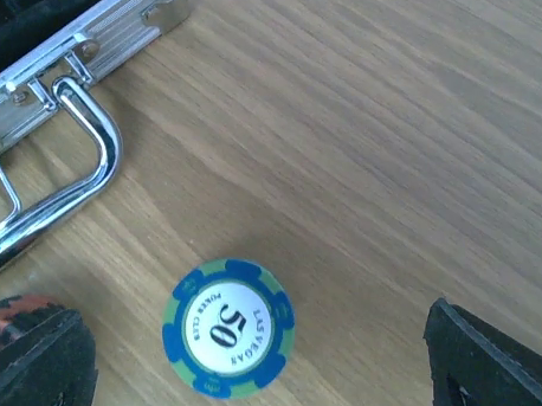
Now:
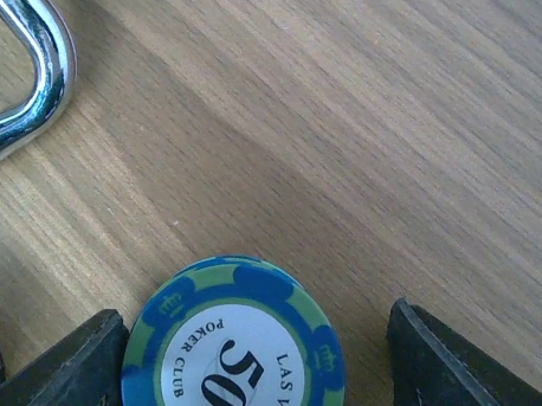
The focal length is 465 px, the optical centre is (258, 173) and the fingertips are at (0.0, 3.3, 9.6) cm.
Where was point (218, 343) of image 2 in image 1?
[218, 307]
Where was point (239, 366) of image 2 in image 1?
[231, 319]
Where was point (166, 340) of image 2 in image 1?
[187, 307]
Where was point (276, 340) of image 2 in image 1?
[252, 302]
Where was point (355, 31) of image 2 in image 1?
[297, 109]
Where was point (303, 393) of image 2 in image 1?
[270, 332]
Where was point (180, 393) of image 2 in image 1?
[197, 338]
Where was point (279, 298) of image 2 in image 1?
[253, 277]
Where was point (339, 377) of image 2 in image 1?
[290, 321]
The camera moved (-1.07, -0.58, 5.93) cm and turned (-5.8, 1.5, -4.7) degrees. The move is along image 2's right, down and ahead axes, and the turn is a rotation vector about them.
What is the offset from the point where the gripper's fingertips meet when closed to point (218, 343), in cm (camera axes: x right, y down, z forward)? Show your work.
Same point in image 1: (218, 307)
Lens distortion: small
With the camera's turn undone = (218, 307) rotated by (5.8, -1.5, 4.7) degrees = (198, 254)
Disparity in y = 254 - 343 = -89 px
Pixels from centre = 254 - 173 = 81 px
Depth = (focal length * move down - pixels from centre * move ahead) / disparity = (465 * (-0.58) - 81 * 5.93) / (-89) = (-269.7 - 480.33) / (-89) = -750.03 / (-89) = 8.4 cm
Right of the camera = (x - centre x) * depth / focal length = (218 - 258) * 8.4 / 465 = -0.7 cm
Down from the camera = (y - centre y) * depth / focal length = (343 - 173) * 8.4 / 465 = 3.1 cm
From the fingertips = (right, down, depth) - fingertips = (-0.7, 3.1, 8.4) - (0.0, 3.3, 9.6) = (-0.7, -0.2, -1.2) cm
Between the fingers? yes
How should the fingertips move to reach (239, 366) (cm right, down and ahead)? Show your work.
Same point in image 1: (231, 319)
Lens distortion: small
With the camera's turn undone = (231, 319) rotated by (5.8, -1.5, 4.7) degrees = (210, 266)
Disparity in y = 266 - 366 = -100 px
Pixels from centre = 266 - 173 = 93 px
Depth = (focal length * move down - pixels from centre * move ahead) / disparity = (465 * (-0.58) - 93 * 5.93) / (-100) = (-269.7 - 551.49) / (-100) = -821.19 / (-100) = 8.2 cm
Right of the camera = (x - centre x) * depth / focal length = (239 - 258) * 8.2 / 465 = -0.3 cm
Down from the camera = (y - centre y) * depth / focal length = (366 - 173) * 8.2 / 465 = 3.4 cm
From the fingertips = (right, down, depth) - fingertips = (-0.3, 3.4, 8.2) - (0.0, 3.3, 9.6) = (-0.3, 0.1, -1.4) cm
Between the fingers? yes
